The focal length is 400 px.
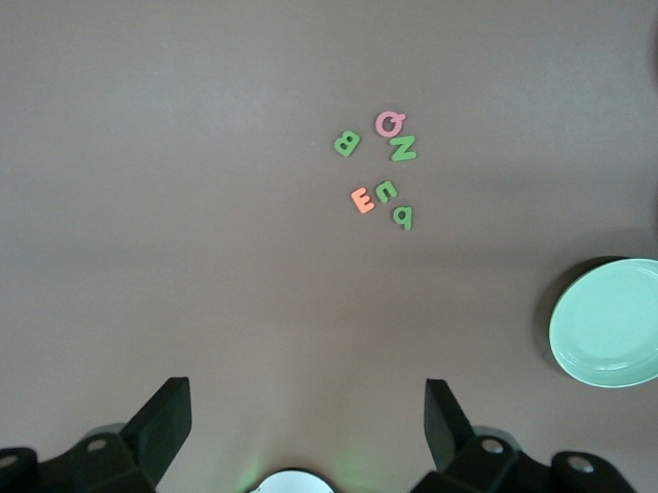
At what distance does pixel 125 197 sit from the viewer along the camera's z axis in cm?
57.3

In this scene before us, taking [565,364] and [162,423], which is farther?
[565,364]

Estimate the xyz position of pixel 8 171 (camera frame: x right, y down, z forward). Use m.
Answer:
(-0.469, -0.116, 0.573)

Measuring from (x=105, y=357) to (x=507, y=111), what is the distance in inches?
27.98

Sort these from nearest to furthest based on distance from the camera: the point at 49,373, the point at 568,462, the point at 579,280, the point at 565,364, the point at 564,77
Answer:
1. the point at 568,462
2. the point at 564,77
3. the point at 579,280
4. the point at 565,364
5. the point at 49,373

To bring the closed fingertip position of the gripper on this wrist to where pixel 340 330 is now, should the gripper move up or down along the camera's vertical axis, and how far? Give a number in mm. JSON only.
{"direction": "down", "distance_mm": 59}

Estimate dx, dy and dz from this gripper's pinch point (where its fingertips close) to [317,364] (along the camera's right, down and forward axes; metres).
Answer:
(-0.014, 0.117, 0.464)

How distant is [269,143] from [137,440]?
0.471 meters

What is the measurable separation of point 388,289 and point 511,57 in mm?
343

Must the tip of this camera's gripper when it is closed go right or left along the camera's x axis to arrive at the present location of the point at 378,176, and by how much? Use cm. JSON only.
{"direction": "right", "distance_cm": 7.3}

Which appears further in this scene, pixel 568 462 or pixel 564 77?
pixel 564 77

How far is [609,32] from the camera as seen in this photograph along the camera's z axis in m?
0.478

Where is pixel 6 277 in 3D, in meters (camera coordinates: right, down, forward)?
(-0.512, 0.043, 0.621)

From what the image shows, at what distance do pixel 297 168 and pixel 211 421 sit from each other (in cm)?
45.0

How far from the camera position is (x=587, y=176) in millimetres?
524

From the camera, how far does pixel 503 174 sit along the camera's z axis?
1.742ft

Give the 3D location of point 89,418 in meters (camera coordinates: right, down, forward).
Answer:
(-0.422, 0.292, 0.687)

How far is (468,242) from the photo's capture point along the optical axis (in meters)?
0.560

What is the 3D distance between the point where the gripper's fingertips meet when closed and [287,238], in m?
0.421

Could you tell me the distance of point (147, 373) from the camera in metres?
0.654

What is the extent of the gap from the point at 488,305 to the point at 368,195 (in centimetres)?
24.1

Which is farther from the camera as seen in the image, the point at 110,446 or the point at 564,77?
the point at 564,77

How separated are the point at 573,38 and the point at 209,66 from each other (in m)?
0.456

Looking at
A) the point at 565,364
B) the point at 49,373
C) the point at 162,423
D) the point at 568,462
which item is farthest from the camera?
the point at 49,373

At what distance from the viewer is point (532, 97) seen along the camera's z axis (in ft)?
1.649

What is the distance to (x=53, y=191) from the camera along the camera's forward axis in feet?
1.894

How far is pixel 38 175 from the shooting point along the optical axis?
22.53 inches
